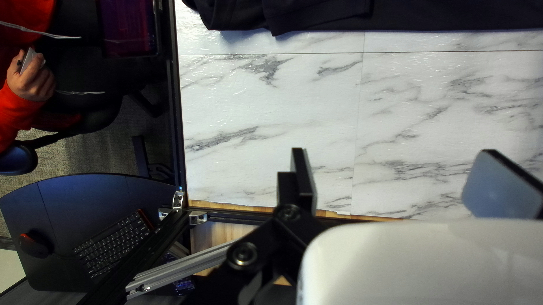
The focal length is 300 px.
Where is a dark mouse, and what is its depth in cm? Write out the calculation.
Location: (34, 247)
Edge pixels: (19, 236), (49, 254)
Size in pixels = sqrt((49 - 19)^2 + (254 - 236)^2) = 35 px
Real size ≈ 10.3 cm
Depth = focal length * real size / size in pixels = 300 * 10.3 / 35 = 88.3 cm
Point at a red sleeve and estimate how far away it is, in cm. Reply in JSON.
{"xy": [19, 109], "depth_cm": 72.0}
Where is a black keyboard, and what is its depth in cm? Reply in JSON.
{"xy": [100, 252], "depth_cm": 88.3}
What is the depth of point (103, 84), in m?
0.92
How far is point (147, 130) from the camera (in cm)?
150.9
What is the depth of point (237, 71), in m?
0.50
